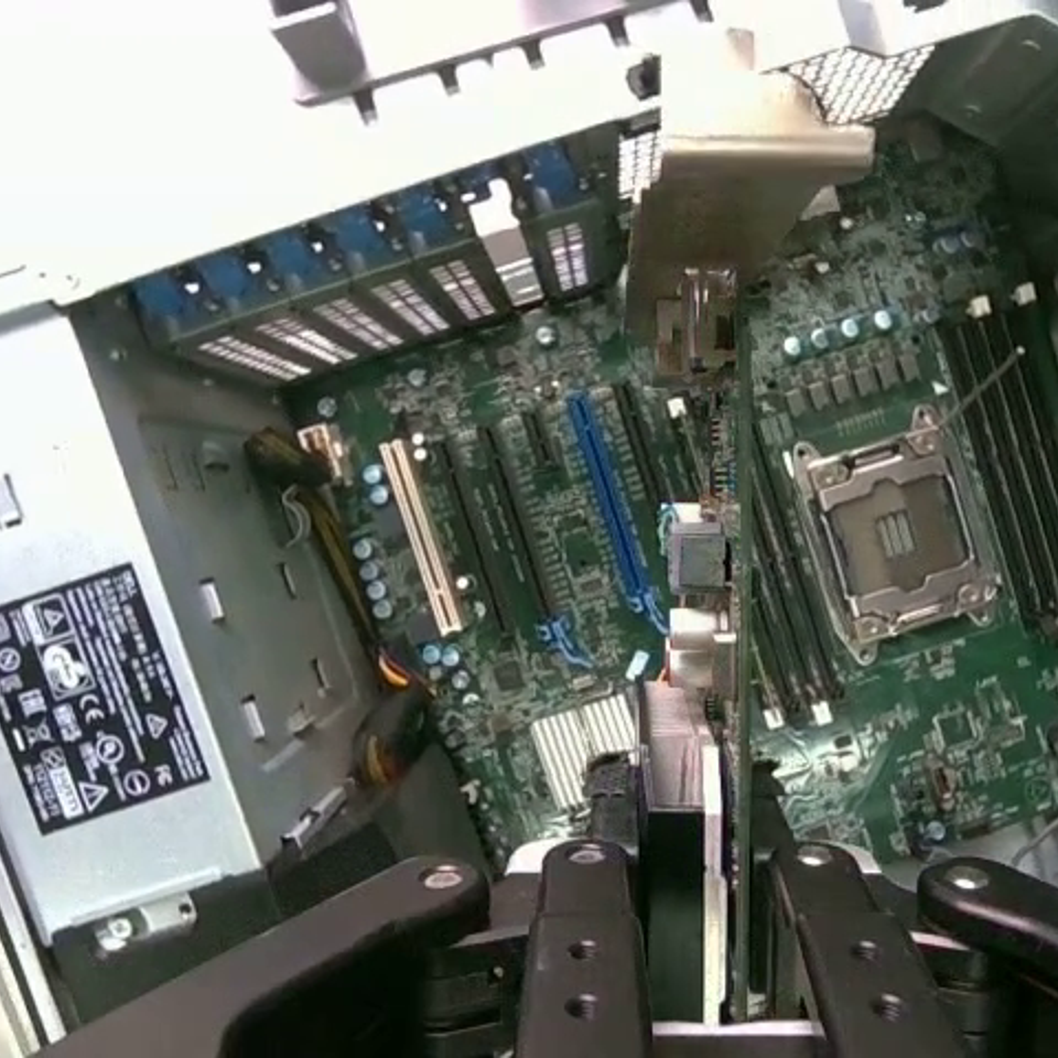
what is distance of the label to the camera
Measure in metres.
Answer: In this image, the depth of the label is roughly 0.239 m.
How wide is the label from the gripper's point of view in metres?
Answer: The estimated width of the label is 0.050 m.
